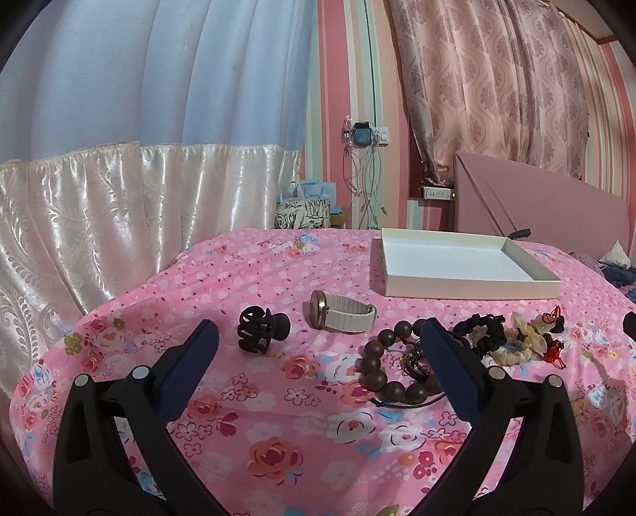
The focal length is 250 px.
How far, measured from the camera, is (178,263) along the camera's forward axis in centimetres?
42.8

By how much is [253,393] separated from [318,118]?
4.070ft

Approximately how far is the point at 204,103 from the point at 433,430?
2.240 ft

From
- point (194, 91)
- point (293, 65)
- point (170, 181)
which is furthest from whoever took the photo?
point (293, 65)

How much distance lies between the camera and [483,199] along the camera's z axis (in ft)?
3.23

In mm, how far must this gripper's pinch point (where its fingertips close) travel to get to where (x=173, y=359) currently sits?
80

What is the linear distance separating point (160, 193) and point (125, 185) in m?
0.10

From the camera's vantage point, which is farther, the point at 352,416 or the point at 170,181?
the point at 170,181

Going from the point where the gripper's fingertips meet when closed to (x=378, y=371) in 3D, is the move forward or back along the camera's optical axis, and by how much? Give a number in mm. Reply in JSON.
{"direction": "forward", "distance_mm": 58}

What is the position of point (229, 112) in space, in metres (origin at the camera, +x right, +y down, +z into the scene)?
(-0.227, -0.365, 0.532)

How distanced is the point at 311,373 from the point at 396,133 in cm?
118.7

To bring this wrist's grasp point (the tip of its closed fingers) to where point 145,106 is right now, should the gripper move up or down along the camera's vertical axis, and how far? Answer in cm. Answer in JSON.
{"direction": "up", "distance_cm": 28.4}

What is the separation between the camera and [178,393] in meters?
0.06

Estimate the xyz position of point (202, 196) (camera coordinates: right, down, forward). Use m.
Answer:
(-0.279, -0.138, 0.538)

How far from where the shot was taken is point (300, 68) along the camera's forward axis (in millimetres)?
968

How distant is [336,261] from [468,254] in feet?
0.96

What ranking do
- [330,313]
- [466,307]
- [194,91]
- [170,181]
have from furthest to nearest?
[194,91]
[170,181]
[466,307]
[330,313]

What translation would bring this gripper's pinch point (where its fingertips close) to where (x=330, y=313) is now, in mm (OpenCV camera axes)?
(14, 30, 125)

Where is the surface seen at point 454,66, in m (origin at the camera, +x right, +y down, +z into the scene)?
(0.683, -0.927, 0.808)

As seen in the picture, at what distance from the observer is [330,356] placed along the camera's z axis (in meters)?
0.22

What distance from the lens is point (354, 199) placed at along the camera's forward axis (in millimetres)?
1234

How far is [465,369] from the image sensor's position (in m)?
0.06

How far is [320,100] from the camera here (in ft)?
3.55

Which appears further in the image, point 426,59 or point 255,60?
point 426,59

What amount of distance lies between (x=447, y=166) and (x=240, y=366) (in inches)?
50.83

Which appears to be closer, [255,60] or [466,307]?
[466,307]

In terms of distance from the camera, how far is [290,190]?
0.99m
